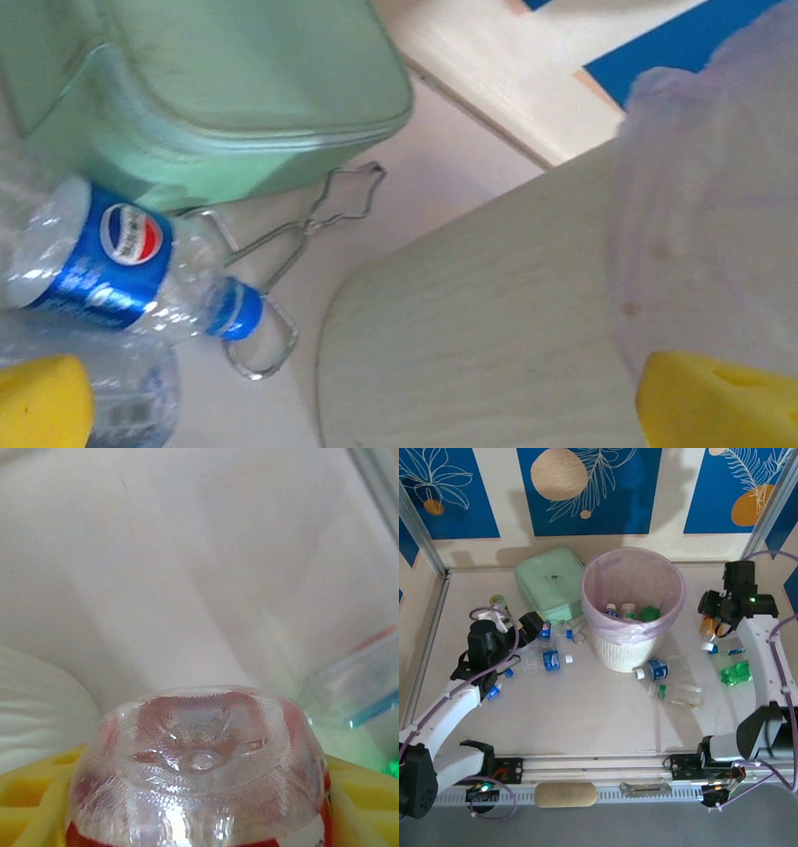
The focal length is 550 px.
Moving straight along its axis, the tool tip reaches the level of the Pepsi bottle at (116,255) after 11 cm.
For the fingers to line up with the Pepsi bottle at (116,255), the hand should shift 10 cm to the left.
